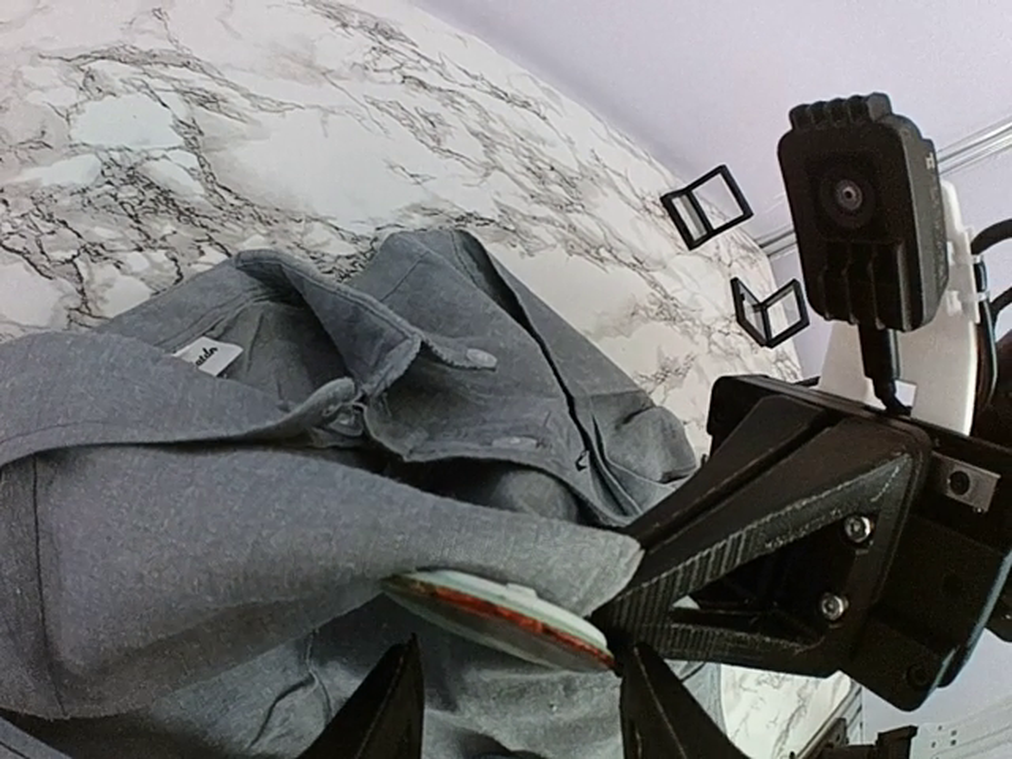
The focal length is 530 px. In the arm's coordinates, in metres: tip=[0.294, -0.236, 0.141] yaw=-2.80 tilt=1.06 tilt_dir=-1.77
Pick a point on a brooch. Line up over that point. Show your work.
Brooch: at (498, 617)
Going straight down, the gripper lands at: (521, 667)
Gap right in the image ≈ -0.013 m
Gap up in the image ≈ 0.010 m
Image right, in the arm's axes = (cos(yaw), sin(yaw)) = (cos(-2.80), sin(-2.80)) = (-0.942, -0.335)
Image up, in the arm's axes = (-sin(yaw), cos(yaw)) = (0.335, -0.942)
Move = gap right × image right + gap up × image up = -0.013 × (-0.942, -0.335) + 0.010 × (0.335, -0.942) = (0.016, -0.005) m
Goal = tip + move = (0.294, -0.236) + (0.016, -0.005) = (0.310, -0.241) m
Length of the move = √(0.016² + (-0.005)²) = 0.017 m
Already lined up (within 0.02 m)? 0.017 < 0.02, so yes
